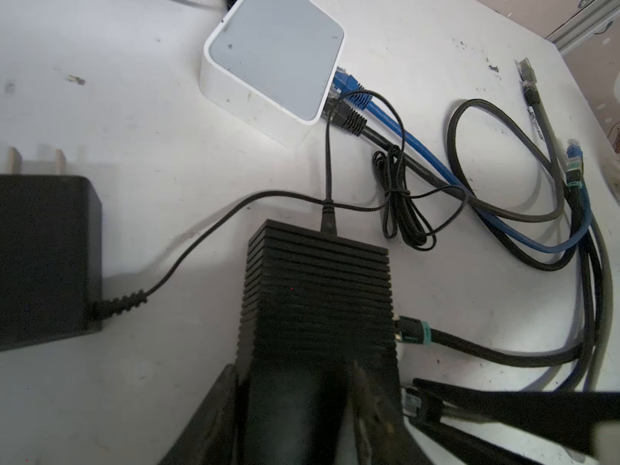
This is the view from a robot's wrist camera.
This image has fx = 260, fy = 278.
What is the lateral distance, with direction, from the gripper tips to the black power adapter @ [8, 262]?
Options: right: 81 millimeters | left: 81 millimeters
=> left: 81 millimeters
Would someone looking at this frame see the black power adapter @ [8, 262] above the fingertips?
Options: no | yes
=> yes
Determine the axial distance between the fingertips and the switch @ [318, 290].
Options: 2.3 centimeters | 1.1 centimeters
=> 2.3 centimeters
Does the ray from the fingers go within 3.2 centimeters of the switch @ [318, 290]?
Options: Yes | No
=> Yes
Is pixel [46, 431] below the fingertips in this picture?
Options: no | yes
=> yes
